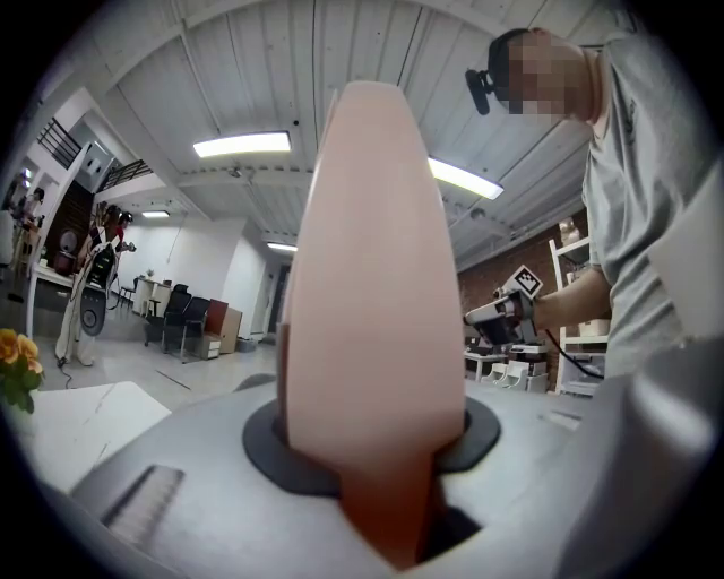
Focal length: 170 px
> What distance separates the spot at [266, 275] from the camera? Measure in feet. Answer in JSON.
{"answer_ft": 14.2}
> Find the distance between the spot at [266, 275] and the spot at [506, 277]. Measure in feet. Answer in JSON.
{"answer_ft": 18.1}
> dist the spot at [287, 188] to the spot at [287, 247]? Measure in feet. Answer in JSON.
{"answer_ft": 4.7}
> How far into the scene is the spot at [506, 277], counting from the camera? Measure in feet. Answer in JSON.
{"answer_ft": 8.1}
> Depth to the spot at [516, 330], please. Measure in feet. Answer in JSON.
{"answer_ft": 1.0}
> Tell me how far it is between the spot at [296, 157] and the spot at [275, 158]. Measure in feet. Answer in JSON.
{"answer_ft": 1.0}
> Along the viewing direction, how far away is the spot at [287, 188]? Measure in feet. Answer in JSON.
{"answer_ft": 7.6}
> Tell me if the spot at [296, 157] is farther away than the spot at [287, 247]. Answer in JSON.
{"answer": false}
